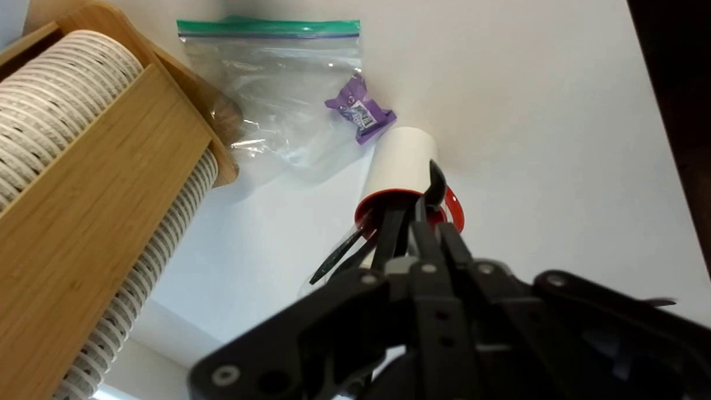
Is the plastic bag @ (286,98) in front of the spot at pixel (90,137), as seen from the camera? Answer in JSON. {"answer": false}
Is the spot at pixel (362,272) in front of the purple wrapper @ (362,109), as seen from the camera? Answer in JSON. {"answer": true}
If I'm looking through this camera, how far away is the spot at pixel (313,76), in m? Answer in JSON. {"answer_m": 0.427}
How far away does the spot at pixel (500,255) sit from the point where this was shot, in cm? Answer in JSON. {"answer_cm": 57.9}
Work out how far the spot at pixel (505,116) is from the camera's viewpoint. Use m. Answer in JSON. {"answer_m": 0.433}
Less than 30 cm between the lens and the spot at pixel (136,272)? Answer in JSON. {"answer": false}
